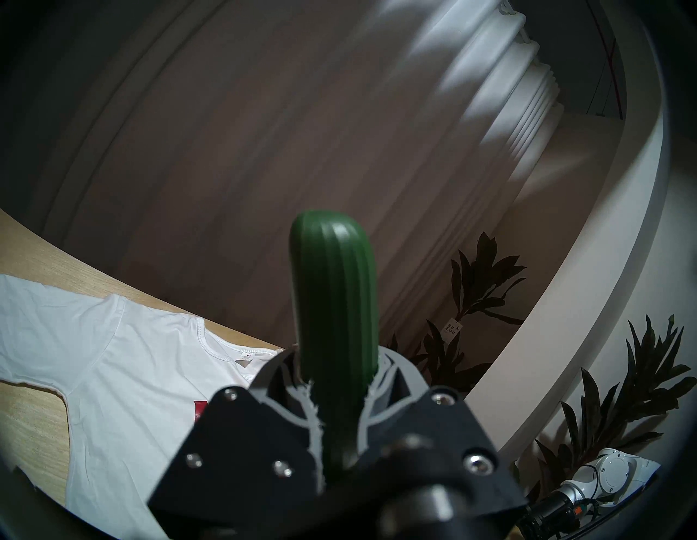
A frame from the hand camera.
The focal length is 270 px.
Estimate the distance from the camera to the handle at column 334, row 338. No need to be exact. Write numbers in words.
Answer: nine centimetres
Which one is farther, camera-wise: point column 474, row 106 or point column 332, row 341?
Answer: point column 474, row 106
quick q: point column 191, row 141 under 40 centimetres from the cam? (yes/no)
Answer: no
How far is point column 454, row 340 beyond point column 134, row 476 as seen from the camera? No need to be exact. Write numbers in words.
Answer: one hundred twenty centimetres
What's farther from the viewpoint: point column 113, row 324 or point column 427, row 123?
Answer: point column 427, row 123
I'm wondering how far the handle at column 334, row 338 is from point column 454, row 340. No need to be exact. Write numbers in words.
Answer: one hundred forty-seven centimetres
distance from point column 332, row 341 to point column 113, row 324? No need to be exact. Write numbers in words.
Answer: thirty-seven centimetres
